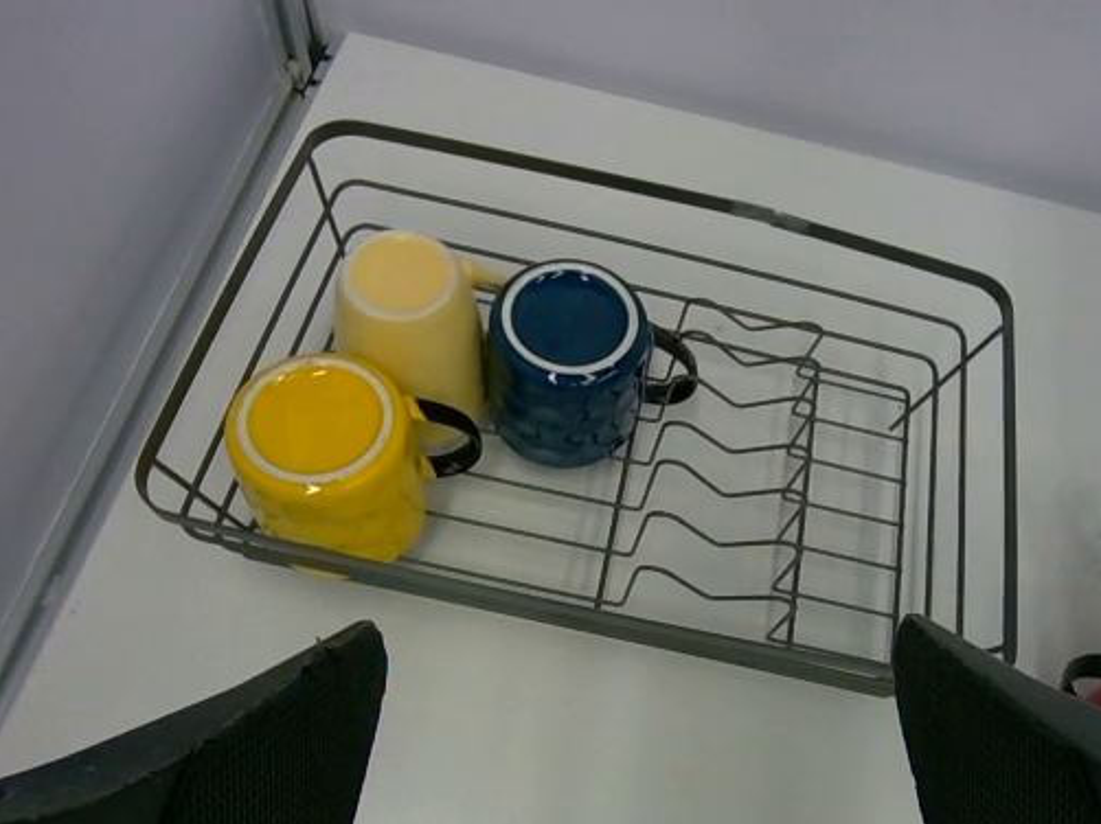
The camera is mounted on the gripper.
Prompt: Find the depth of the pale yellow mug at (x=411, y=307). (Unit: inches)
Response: Its depth is about 16.1 in.

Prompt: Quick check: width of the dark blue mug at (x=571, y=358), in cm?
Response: Something like 9.4 cm.

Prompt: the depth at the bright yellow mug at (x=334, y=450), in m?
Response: It's 0.391 m away.

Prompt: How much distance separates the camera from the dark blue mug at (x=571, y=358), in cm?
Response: I'd say 43.1 cm.

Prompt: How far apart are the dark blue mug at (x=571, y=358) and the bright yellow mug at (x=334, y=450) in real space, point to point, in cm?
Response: ~12.3 cm

